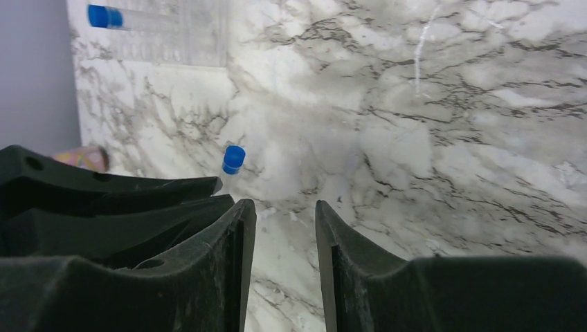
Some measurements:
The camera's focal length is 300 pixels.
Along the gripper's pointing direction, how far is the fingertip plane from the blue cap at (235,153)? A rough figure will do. 47 millimeters
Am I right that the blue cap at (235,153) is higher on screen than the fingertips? yes
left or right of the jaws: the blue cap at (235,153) left
